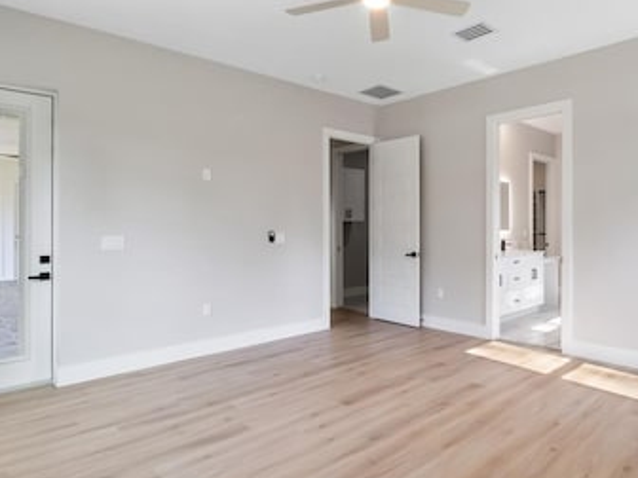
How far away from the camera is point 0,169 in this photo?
13.8ft

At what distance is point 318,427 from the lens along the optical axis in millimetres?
3338

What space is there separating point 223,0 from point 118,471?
9.96ft

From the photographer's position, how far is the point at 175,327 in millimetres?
4935

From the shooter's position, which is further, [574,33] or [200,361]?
[200,361]

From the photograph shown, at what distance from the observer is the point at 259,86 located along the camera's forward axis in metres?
5.29

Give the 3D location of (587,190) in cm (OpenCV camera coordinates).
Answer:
(252, -45, 419)

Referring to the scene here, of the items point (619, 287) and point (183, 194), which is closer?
point (619, 287)

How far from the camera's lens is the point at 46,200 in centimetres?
427

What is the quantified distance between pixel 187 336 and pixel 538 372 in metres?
3.21

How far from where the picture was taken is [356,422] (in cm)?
339

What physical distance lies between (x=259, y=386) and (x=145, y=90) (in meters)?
2.78

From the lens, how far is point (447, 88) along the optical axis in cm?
544

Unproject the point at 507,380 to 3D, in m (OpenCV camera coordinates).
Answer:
(1.56, 1.13, 3.94)

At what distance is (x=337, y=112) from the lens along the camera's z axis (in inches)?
236

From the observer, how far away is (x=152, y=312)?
479 cm

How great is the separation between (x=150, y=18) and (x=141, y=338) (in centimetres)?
275

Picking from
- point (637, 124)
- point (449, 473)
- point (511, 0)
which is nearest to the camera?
point (449, 473)

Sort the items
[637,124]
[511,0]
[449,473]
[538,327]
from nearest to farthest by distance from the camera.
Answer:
1. [449,473]
2. [511,0]
3. [637,124]
4. [538,327]

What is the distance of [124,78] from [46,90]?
59 cm

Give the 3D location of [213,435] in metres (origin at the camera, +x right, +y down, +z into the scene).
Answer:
(-0.60, 1.18, 3.34)

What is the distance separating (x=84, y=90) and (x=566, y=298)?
4678 mm
